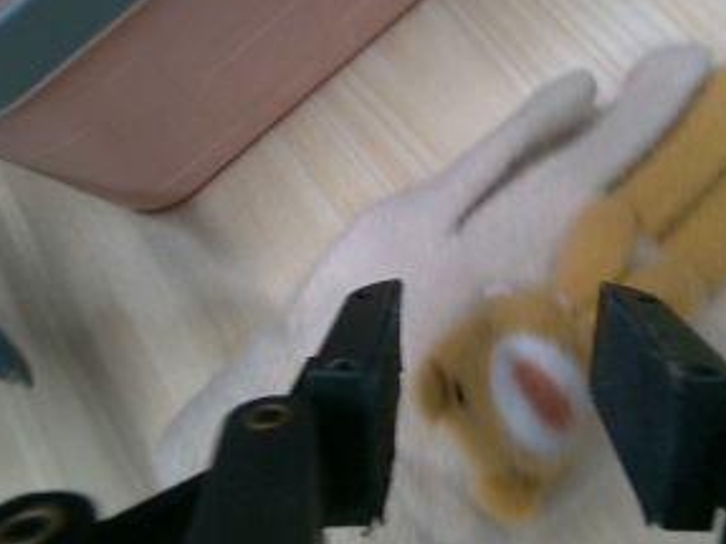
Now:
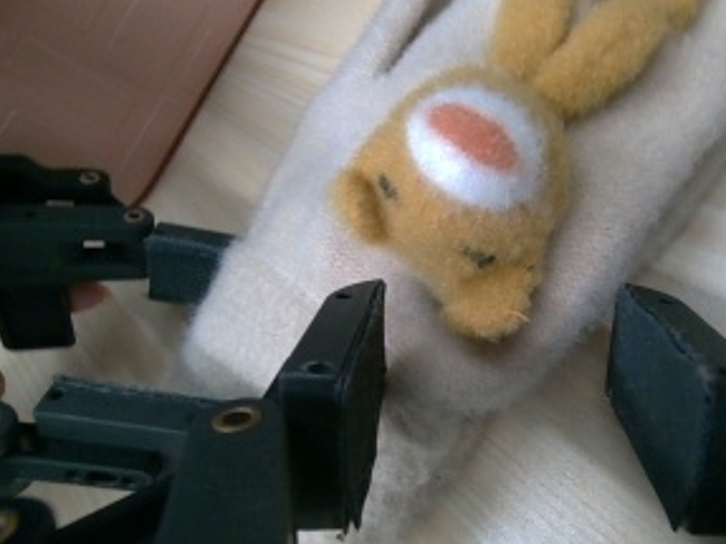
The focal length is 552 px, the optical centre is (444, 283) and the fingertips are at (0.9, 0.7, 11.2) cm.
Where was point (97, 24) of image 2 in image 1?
[209, 51]
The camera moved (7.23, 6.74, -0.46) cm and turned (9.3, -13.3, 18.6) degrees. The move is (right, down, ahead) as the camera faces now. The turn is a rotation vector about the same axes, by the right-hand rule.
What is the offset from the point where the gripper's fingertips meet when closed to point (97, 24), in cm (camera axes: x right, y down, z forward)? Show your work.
Same point in image 1: (209, 51)
Lens distortion: small
Corrected for the turn = (209, 51) rotated by (-9.3, 13.3, -18.6) degrees = (314, 219)
Disparity in x = 314 - 97 = 217 px
Pixels from centre = 314 - 444 = -130 px
Depth = (focal length * move right - pixels from centre * move ahead) / disparity = (552 * 7.23 - (-130) * (-0.46)) / 217 = (3990.96 - 59.8) / 217 = 3931.16 / 217 = 18.1 cm
Right of the camera ~ -11.5 cm
Down from the camera ~ -8.6 cm
Offset = (right, down, depth) - fingertips = (-11.5, -8.6, 18.1) - (0.9, 0.7, 11.2) = (-12.4, -9.3, 6.9) cm
Between the fingers? no
